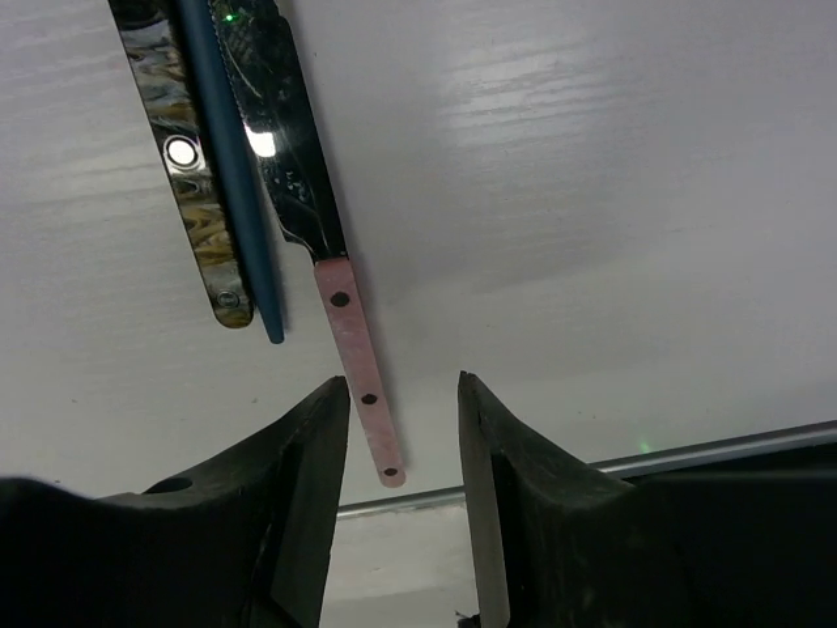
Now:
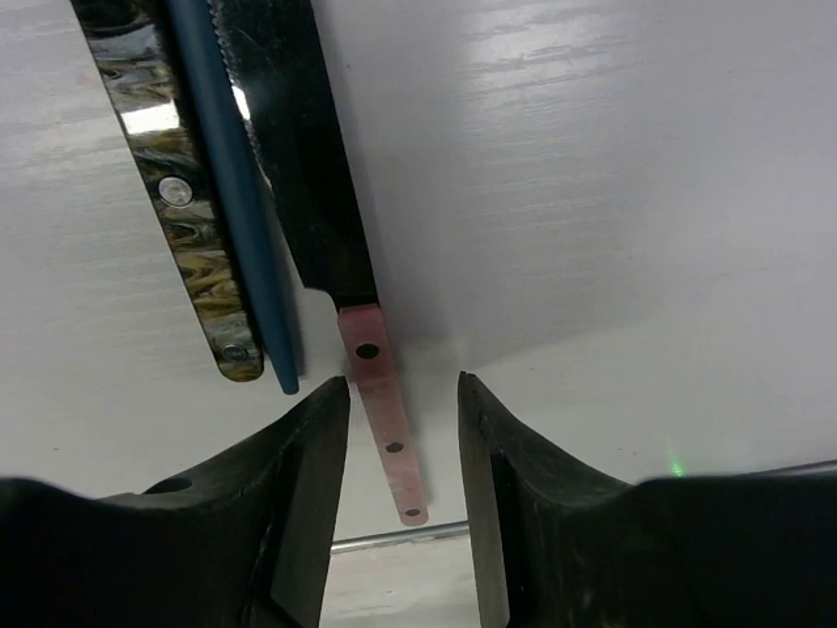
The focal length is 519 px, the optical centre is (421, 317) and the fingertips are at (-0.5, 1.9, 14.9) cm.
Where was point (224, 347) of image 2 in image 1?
[219, 293]
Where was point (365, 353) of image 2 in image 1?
[337, 301]
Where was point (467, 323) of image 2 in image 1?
[428, 272]
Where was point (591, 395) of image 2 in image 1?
[546, 352]
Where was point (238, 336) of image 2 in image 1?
[231, 284]
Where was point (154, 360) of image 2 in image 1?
[161, 310]
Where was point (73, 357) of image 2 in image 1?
[93, 308]
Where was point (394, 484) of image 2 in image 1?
[371, 439]
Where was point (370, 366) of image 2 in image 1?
[342, 314]
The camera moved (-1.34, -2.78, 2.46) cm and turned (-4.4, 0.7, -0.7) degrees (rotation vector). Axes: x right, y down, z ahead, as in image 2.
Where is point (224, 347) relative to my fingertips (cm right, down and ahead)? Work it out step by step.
Match in image 1: (219, 293)
Lens distortion: small
Corrected for the turn = (219, 293) rotated by (4.4, -0.7, 0.7) degrees = (211, 250)
Shift in y = 250 − 347 = -97 px
Pixels from centre = 250 − 317 = -67 px
Depth = (focal length × move down − pixels from centre × move ahead) ÷ shift = (519 × (-2.78) − (-67) × 2.46) ÷ (-97) = (-1442.82 − (-164.82)) ÷ (-97) = -1278 ÷ (-97) = 13.2 cm
Right of the camera = (x − centre x) × depth ÷ focal length = (224 − 421) × 13.2 ÷ 519 = -5.0 cm
Down from the camera = (y − centre y) × depth ÷ focal length = (347 − 317) × 13.2 ÷ 519 = 0.8 cm
From the fingertips = (right, down, depth) − fingertips = (-5.0, 0.8, 13.2) − (-0.5, 1.9, 14.9) = (-4.5, -1.1, -1.7) cm
Between the fingers? no
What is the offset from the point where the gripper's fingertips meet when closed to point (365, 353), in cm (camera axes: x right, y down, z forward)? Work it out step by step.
Match in image 1: (337, 301)
Lens distortion: small
Corrected for the turn = (337, 301) rotated by (4.4, -0.7, 0.7) degrees = (330, 260)
Shift in y = 260 − 353 = -93 px
Pixels from centre = 260 − 317 = -57 px
Depth = (focal length × move down − pixels from centre × move ahead) ÷ shift = (519 × (-2.78) − (-57) × 2.46) ÷ (-93) = (-1442.82 − (-140.22)) ÷ (-93) = -1302.6 ÷ (-93) = 14.0 cm
Right of the camera = (x − centre x) × depth ÷ focal length = (365 − 421) × 14.0 ÷ 519 = -1.5 cm
Down from the camera = (y − centre y) × depth ÷ focal length = (353 − 317) × 14.0 ÷ 519 = 1.0 cm
From the fingertips = (right, down, depth) − fingertips = (-1.5, 1.0, 14.0) − (-0.5, 1.9, 14.9) = (-1.0, -0.9, -0.9) cm
Between the fingers? maybe
